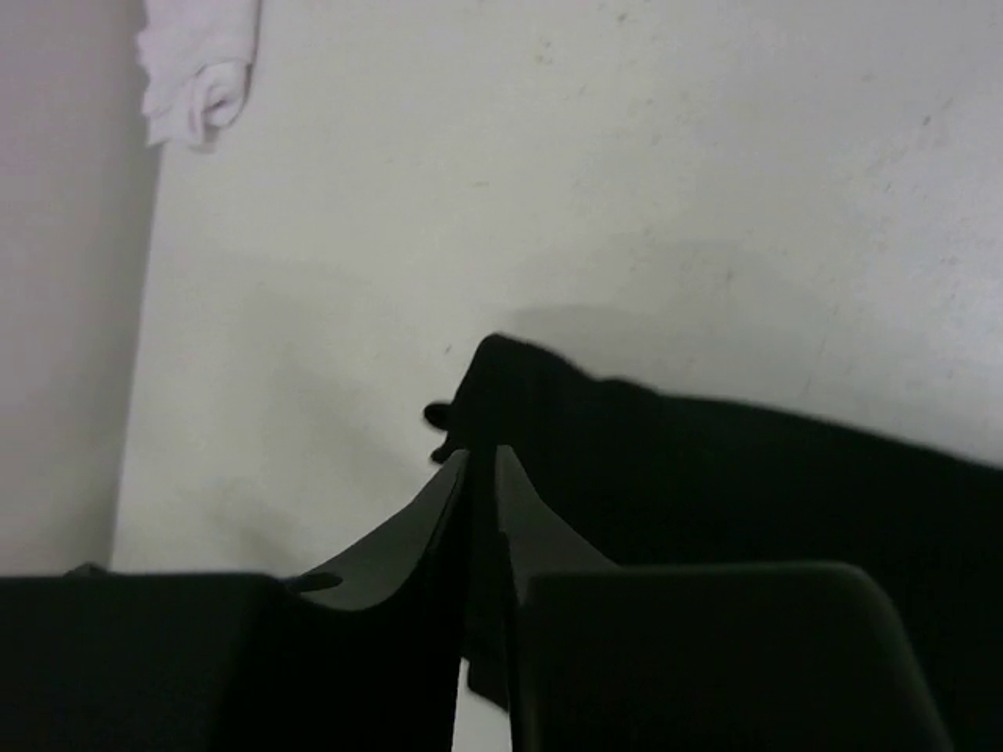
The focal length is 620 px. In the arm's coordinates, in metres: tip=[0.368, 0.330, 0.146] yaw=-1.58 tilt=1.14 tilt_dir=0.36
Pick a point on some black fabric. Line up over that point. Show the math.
Black fabric: pixel (663, 478)
Where the gripper would land: (673, 459)
Error right in the picture ≈ -0.004 m
Error up in the picture ≈ -0.007 m
Picture right, in the arm's axes = (cos(yaw), sin(yaw)) = (cos(-1.58), sin(-1.58)) = (-0.009, -1.000)
Picture up, in the arm's axes = (-sin(yaw), cos(yaw)) = (1.000, -0.009)
Move = error right * picture right + error up * picture up = -0.004 * (-0.009, -1.000) + (-0.007) * (1.000, -0.009) = (-0.007, 0.004) m
Target = tip + move = (0.368, 0.330) + (-0.007, 0.004) = (0.361, 0.334) m
Length of the move = sqrt((-0.007)^2 + 0.004^2) = 0.008 m
Lined up already (within 0.02 m)? 0.008 < 0.02, so yes
